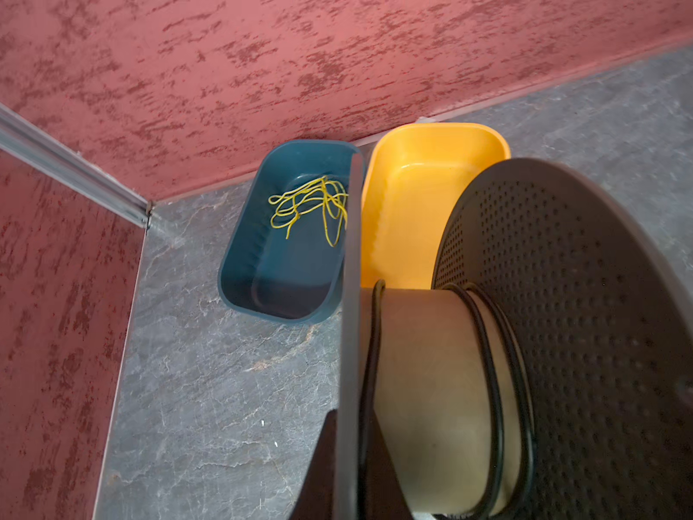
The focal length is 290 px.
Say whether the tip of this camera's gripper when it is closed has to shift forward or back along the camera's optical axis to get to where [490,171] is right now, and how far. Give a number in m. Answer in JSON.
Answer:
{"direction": "forward", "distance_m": 0.036}

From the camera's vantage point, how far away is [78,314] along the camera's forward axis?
1.534ft

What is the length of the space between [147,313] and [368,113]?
0.468 metres

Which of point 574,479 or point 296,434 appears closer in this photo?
point 574,479

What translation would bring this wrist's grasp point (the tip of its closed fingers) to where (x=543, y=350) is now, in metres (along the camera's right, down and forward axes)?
(0.068, -0.021, 0.005)

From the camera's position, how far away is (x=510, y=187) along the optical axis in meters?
0.117

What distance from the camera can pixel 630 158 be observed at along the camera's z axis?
36.1 cm

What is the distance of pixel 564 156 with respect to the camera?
0.384 metres

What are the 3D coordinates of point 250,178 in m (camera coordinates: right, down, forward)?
(-0.171, -0.136, 0.523)

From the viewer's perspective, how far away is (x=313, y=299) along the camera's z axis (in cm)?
39.9

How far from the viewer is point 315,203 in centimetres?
45.0

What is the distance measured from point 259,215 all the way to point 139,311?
257 mm

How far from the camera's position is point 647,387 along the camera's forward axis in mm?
66

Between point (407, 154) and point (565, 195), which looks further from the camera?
point (407, 154)

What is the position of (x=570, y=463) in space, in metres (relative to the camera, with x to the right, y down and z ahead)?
(0.066, 0.056, 0.085)

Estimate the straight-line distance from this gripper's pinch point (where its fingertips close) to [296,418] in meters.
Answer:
0.302

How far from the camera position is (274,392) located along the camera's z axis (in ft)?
1.243

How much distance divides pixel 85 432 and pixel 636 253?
0.645 meters

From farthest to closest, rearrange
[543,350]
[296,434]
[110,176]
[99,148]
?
[110,176], [99,148], [296,434], [543,350]

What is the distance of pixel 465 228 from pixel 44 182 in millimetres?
619

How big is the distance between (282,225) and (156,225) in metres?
0.269

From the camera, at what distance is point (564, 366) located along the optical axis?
9.0 cm

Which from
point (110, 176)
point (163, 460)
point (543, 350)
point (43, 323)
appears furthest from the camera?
point (110, 176)

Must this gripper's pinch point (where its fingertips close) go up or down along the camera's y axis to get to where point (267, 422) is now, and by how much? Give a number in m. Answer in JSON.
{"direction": "down", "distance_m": 0.139}

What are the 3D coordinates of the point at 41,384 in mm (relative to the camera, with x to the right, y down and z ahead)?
(-419, 160, 407)

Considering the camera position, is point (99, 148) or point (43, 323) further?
point (99, 148)

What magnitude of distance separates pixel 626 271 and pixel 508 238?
0.159ft
